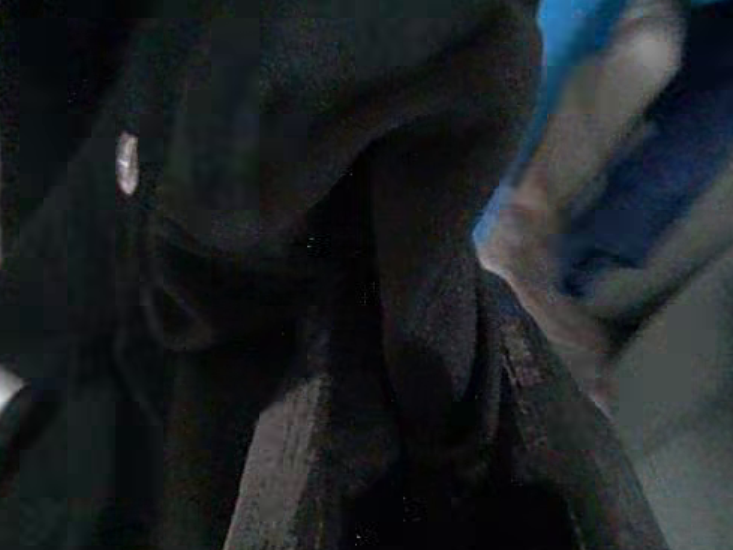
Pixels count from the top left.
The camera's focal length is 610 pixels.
The photo places the spot at pixel (502, 21) at a depth of 6.3 cm.
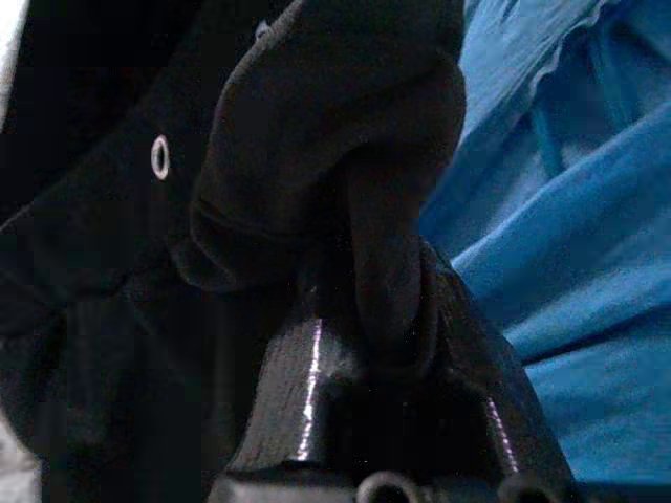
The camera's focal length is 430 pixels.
The photo places the spot at pixel (363, 210) at a depth of 6.2 cm.
